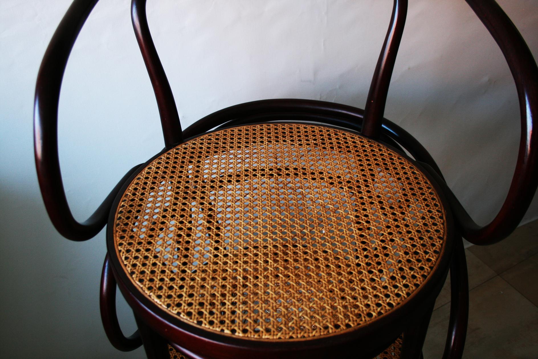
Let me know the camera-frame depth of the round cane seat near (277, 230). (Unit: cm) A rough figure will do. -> about 69 cm
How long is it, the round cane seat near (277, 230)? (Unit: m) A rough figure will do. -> about 0.40 m
